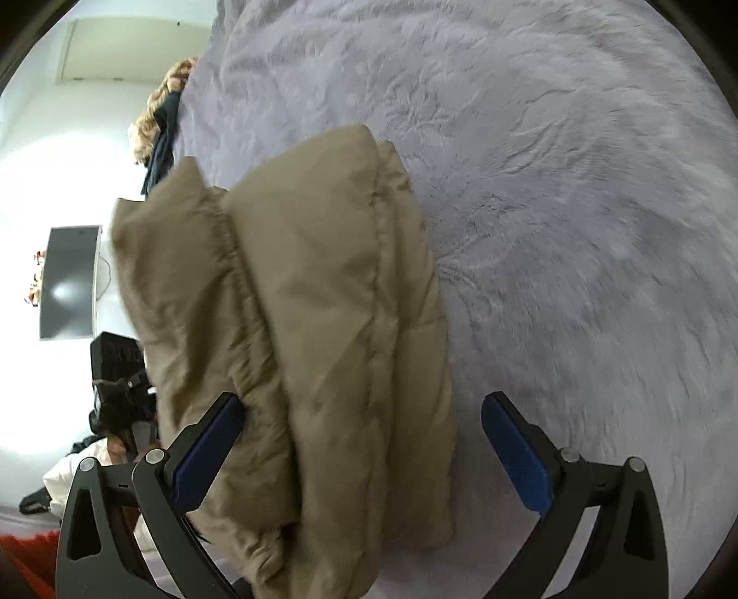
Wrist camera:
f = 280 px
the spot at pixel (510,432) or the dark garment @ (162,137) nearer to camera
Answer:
The spot at pixel (510,432).
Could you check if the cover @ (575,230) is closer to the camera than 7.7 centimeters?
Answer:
No.
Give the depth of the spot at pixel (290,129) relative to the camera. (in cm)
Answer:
24.8 centimeters.
